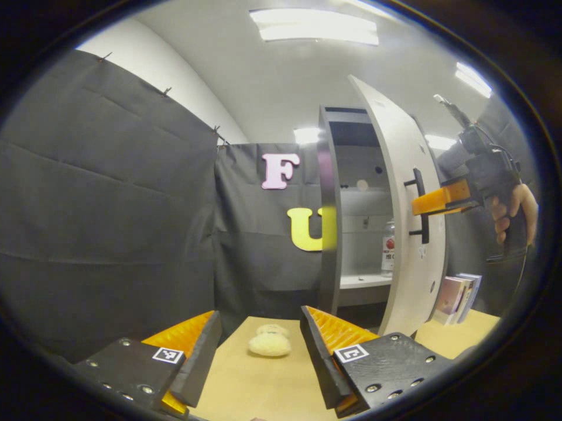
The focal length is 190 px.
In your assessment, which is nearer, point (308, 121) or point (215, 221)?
point (215, 221)

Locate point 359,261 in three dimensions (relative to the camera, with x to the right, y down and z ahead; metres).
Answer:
(0.344, 0.245, 0.732)

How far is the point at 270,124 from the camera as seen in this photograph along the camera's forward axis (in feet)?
9.85

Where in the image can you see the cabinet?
(330, 233)

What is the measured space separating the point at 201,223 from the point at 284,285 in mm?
669

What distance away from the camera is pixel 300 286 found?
1.05m

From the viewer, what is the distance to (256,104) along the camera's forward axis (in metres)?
2.43

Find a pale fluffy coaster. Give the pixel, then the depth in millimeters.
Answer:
(268, 342), 471 millimeters

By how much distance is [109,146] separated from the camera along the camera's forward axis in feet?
1.53

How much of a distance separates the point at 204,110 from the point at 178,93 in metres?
0.50

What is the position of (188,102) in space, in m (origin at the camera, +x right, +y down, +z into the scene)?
(-0.925, -1.335, 1.497)

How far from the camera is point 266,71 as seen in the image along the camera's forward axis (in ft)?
5.68

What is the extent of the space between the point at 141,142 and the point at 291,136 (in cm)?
313.7

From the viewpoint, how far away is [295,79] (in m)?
1.91

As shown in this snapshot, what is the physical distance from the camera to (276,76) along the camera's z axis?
184.2cm

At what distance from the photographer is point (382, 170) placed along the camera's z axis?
820 mm

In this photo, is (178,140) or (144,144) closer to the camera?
(144,144)

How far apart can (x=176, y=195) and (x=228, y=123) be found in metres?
2.16

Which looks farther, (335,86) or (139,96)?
(335,86)

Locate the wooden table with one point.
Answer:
[254, 389]

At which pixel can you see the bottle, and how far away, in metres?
(388, 249), 0.518 metres
